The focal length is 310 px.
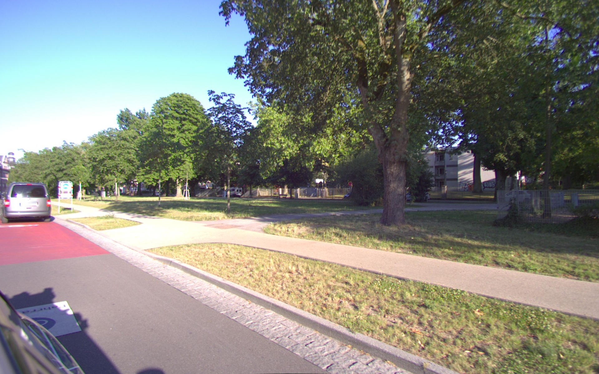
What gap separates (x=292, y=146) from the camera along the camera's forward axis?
93.2 feet

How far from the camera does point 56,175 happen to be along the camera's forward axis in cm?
4985

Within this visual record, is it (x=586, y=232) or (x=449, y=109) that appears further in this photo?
(x=449, y=109)

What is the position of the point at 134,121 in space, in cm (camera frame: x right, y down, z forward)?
(-4026, -1569, 7821)

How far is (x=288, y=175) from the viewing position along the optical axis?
142ft

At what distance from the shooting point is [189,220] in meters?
14.8

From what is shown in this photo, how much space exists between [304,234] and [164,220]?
9.22m

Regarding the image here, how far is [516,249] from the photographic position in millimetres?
6048

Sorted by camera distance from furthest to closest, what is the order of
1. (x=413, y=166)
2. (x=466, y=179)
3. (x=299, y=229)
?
(x=466, y=179), (x=299, y=229), (x=413, y=166)

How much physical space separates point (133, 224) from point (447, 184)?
65734 mm

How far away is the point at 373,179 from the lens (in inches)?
858

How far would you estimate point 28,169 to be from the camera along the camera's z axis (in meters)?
71.3

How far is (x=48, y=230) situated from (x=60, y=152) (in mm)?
48629

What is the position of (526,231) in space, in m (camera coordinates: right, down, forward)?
(6.00, 1.16, 8.06)

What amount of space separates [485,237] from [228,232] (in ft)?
24.1

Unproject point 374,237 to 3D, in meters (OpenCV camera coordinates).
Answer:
(2.03, 1.27, 7.90)

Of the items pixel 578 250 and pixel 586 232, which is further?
pixel 586 232

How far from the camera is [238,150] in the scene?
15.6 metres

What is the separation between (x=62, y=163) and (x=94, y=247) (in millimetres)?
54767

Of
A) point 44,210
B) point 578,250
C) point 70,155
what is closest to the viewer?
point 578,250

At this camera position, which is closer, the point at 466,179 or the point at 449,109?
the point at 449,109

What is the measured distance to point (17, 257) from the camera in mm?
6824

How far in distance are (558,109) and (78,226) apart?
19.6 metres
